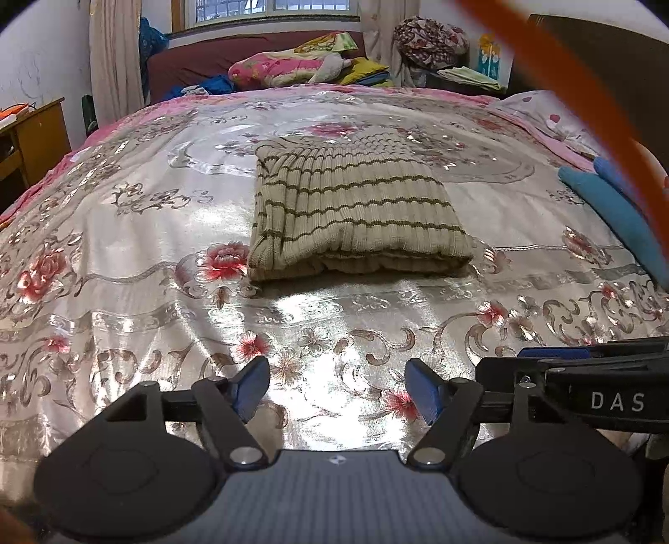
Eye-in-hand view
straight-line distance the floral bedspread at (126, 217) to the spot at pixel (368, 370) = 310 millimeters
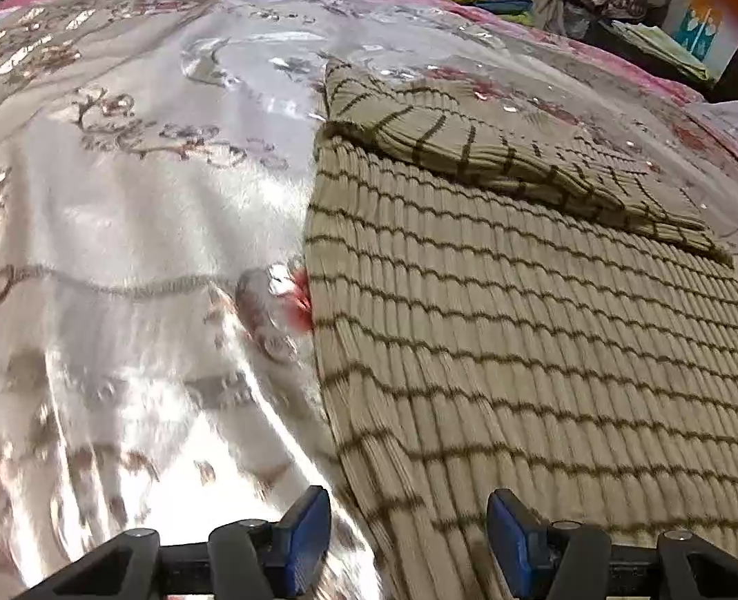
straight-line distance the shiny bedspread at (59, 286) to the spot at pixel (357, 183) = 166 millimeters
